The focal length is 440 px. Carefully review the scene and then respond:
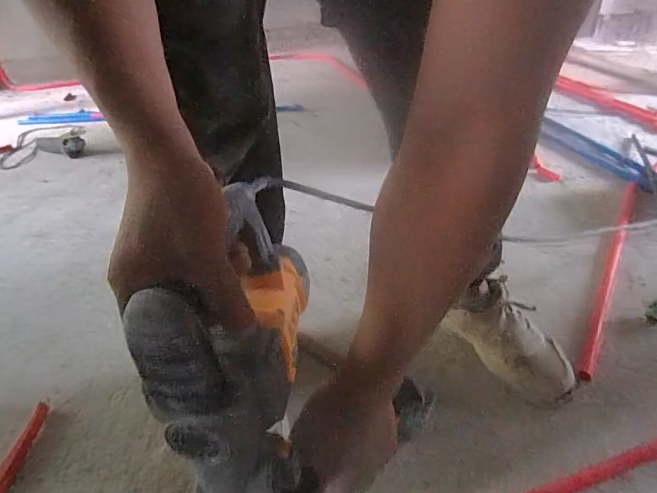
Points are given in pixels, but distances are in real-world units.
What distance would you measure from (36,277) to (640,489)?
1223 millimetres

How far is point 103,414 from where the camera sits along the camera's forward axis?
2.351 ft

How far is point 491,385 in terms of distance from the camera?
2.255ft

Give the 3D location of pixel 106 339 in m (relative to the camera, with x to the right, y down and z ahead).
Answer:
(-0.433, 0.181, 0.840)

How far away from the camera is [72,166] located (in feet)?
4.679

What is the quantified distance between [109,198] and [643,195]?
1.452 m

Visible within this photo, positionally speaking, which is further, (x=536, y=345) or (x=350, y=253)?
(x=350, y=253)

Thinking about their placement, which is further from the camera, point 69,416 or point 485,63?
point 69,416

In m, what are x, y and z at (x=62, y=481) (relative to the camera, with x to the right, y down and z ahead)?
(-0.390, 0.344, 0.632)

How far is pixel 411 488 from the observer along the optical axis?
59.0 cm

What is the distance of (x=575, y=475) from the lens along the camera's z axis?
58.9 centimetres

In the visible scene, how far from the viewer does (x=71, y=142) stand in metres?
1.492

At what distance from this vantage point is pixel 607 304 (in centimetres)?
82.5

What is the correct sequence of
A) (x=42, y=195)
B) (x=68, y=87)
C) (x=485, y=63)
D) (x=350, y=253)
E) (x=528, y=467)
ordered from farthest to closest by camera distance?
(x=68, y=87) > (x=42, y=195) > (x=350, y=253) > (x=528, y=467) > (x=485, y=63)

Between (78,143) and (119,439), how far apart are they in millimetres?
1198

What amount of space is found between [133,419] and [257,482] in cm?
45.7

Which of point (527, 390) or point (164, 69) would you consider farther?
point (527, 390)

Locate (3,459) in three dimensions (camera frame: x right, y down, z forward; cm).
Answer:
(-49.5, 32.4, 65.4)

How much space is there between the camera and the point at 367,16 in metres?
0.450

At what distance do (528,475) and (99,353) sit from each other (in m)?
0.745

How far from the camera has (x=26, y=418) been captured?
709 millimetres

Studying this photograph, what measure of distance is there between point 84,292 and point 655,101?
6.600 ft

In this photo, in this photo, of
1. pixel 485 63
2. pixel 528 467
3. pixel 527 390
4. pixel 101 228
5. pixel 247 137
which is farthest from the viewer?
pixel 101 228
